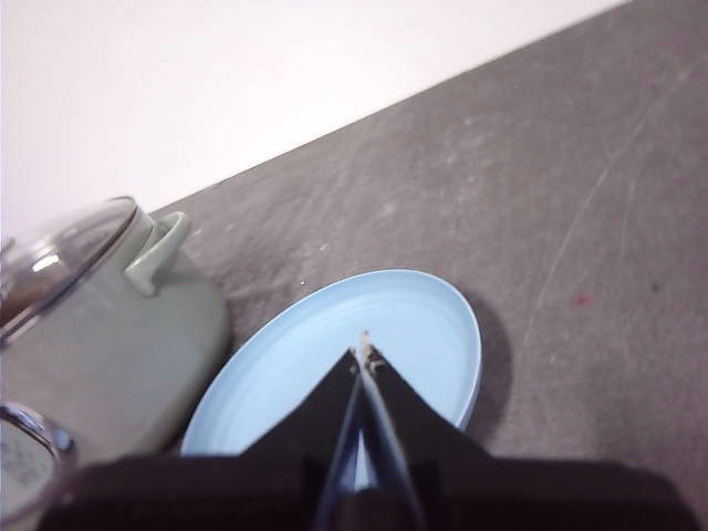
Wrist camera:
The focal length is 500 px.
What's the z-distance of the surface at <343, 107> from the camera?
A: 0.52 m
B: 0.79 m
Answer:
B
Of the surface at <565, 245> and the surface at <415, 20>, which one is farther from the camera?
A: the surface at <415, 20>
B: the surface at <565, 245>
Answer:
A
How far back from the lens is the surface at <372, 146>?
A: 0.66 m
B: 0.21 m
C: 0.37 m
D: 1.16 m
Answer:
A
